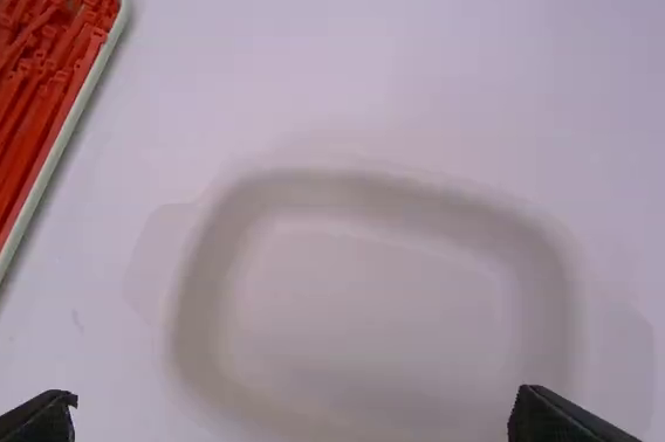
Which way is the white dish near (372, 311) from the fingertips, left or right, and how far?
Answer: right 4.2 centimetres
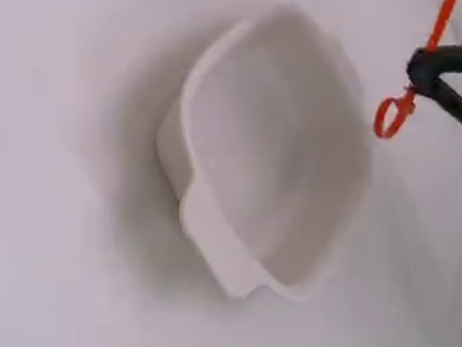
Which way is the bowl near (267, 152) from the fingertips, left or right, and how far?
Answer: right 1.6 centimetres
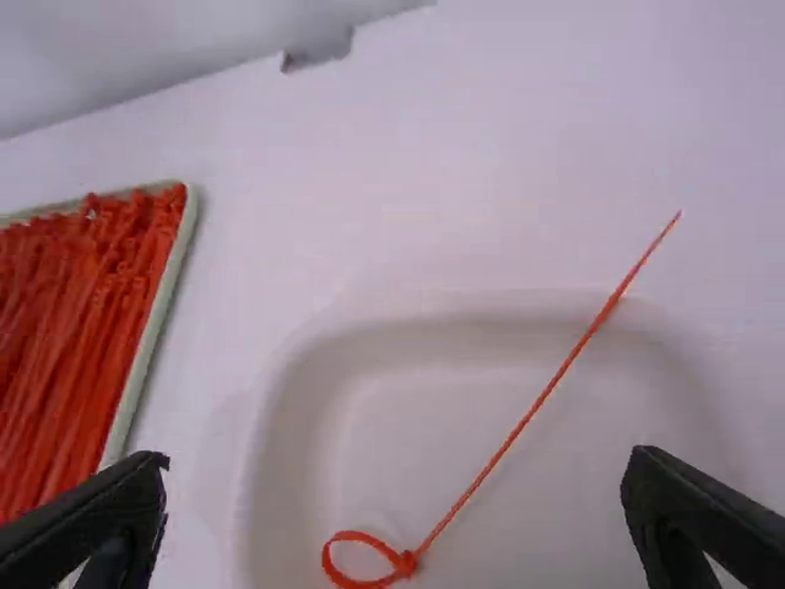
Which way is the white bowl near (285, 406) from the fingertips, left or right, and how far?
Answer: left 5.2 centimetres
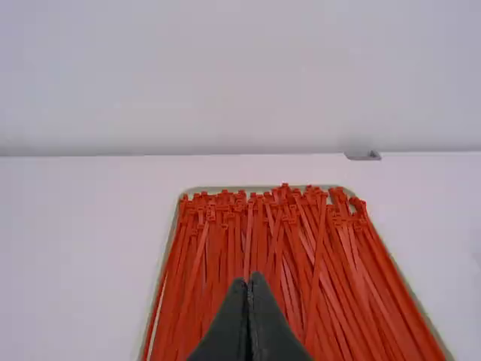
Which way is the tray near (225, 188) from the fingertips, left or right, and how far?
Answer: left 3.3 centimetres
